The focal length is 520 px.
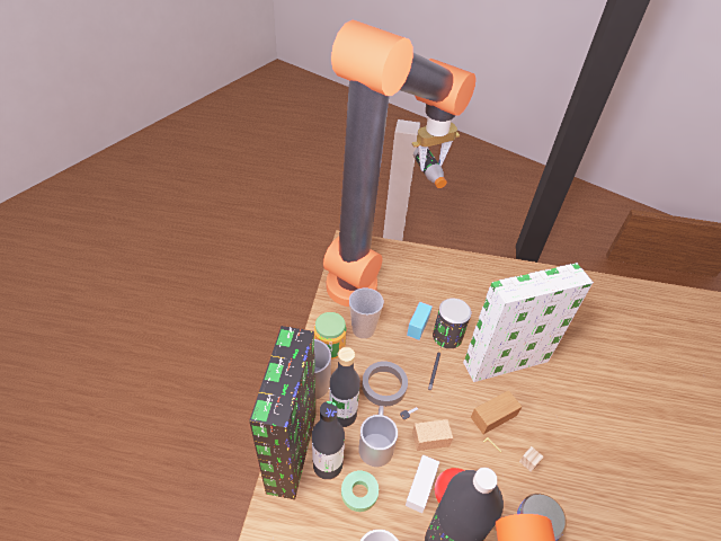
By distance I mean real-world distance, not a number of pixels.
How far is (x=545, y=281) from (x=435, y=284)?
402 mm

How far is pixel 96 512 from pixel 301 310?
1040 millimetres

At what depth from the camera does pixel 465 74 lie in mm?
1188

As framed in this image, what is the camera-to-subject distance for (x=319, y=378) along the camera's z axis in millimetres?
1094

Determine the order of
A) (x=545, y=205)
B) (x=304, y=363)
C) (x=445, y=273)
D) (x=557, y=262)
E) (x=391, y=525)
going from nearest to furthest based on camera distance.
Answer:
(x=304, y=363), (x=391, y=525), (x=445, y=273), (x=545, y=205), (x=557, y=262)

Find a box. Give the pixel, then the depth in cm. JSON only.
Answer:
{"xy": [285, 411], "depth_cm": 80.1}

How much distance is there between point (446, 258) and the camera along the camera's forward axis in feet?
4.825

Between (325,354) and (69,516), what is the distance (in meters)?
1.175

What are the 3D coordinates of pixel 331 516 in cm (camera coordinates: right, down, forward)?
(-5.4, 46.5, 98.8)

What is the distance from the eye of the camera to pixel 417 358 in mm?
1238

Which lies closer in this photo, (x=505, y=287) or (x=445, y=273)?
(x=505, y=287)

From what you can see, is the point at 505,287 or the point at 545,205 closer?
the point at 505,287

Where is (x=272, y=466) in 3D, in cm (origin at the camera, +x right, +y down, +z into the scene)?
(-15.2, 33.6, 90.1)

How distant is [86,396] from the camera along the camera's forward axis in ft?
6.448

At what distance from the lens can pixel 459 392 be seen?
1182mm

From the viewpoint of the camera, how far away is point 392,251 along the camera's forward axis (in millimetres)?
1478

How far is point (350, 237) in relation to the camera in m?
1.198

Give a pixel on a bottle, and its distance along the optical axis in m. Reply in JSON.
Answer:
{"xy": [328, 443], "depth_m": 0.927}

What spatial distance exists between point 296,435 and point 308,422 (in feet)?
0.396

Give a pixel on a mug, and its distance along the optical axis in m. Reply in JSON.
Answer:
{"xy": [379, 437], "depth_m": 1.096}
